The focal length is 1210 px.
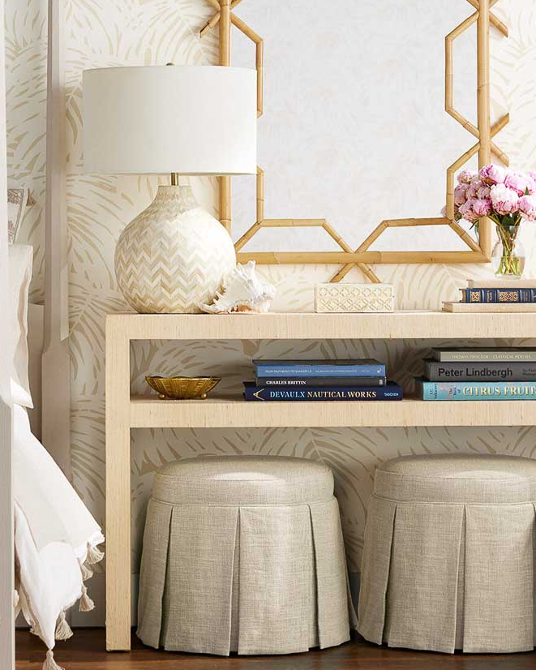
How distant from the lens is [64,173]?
345cm

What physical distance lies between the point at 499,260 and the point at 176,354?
38.6 inches

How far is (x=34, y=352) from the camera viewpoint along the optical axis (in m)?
3.40

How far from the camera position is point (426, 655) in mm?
3123

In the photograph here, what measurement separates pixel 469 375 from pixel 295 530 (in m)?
0.61

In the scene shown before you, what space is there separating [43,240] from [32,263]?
17 centimetres

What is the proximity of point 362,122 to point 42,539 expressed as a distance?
5.78 feet

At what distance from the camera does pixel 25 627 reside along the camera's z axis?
10.9ft

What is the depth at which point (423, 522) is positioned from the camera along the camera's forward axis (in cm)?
310

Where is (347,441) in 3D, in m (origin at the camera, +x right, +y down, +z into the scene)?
(0.23, 0.30, 3.53)

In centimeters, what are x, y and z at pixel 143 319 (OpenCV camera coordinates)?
(-32, -4, 312)

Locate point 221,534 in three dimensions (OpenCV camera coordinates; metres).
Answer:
(-0.12, 0.49, 3.04)

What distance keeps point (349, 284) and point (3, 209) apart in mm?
1374

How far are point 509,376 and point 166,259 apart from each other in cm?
95

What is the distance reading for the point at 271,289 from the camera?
10.7 ft

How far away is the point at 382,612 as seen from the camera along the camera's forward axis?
10.4ft

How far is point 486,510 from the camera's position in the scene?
3085 millimetres

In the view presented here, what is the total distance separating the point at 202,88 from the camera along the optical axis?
10.1ft
